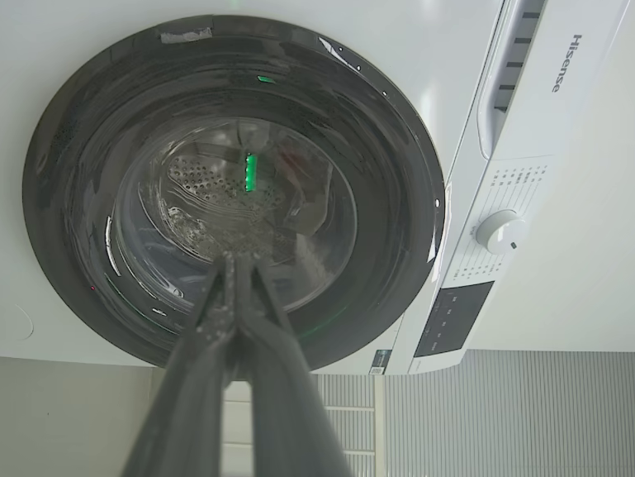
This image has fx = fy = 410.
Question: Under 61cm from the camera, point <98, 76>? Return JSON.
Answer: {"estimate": true}

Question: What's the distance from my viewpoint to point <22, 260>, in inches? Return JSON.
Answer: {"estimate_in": 19.9}

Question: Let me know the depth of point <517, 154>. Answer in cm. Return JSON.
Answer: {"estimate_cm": 49.1}

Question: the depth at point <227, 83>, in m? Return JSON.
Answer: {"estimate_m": 0.375}

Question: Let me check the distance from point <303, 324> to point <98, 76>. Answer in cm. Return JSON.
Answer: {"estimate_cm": 39.9}

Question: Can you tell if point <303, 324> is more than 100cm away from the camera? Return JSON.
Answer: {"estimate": false}

